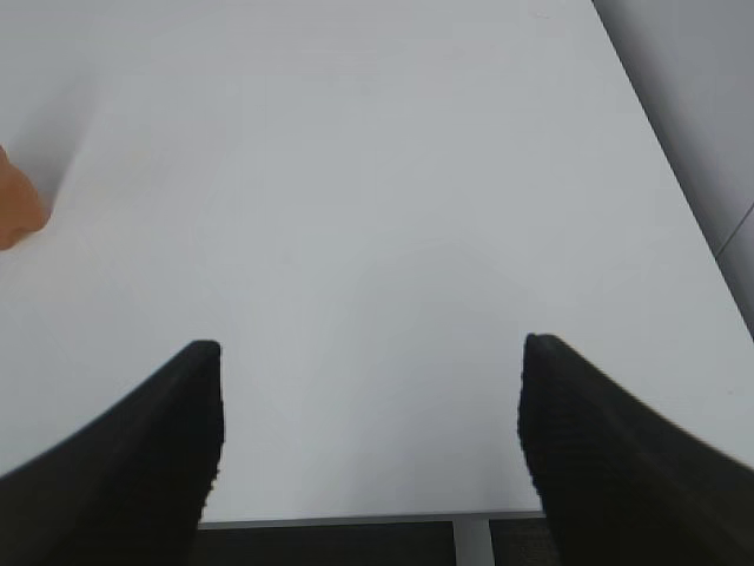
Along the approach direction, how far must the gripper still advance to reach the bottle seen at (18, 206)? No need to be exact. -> 31 cm
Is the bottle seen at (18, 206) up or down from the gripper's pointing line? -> Down
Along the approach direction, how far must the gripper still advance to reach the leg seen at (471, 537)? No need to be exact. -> 16 cm
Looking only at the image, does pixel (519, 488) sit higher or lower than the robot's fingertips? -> Lower
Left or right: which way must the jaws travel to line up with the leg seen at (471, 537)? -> Right
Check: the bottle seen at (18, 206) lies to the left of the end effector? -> Yes
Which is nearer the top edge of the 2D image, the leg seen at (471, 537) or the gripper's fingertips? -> The gripper's fingertips
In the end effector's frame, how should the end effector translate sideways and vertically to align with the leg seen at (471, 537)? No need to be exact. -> 6 cm to the right, then 24 cm down
